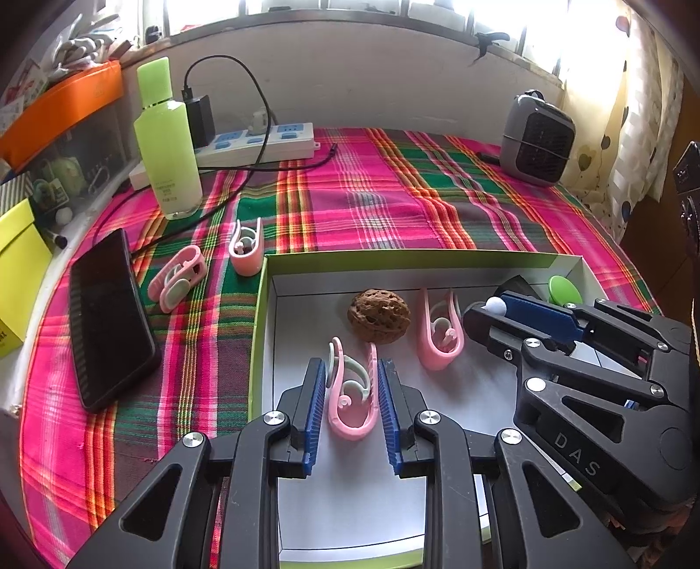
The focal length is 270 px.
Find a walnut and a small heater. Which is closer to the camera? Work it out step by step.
Walnut: at (377, 314), depth ≈ 12.9 cm
Small heater: at (538, 137), depth ≈ 25.2 cm
Compare the depths: 12.9 < 25.2
Answer: walnut
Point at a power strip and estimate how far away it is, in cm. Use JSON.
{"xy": [236, 149], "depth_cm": 25.6}
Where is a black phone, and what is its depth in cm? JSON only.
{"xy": [122, 328], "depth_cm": 12.8}
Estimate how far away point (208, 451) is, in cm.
6.2
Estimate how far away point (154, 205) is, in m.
0.228
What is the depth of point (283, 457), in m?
0.066
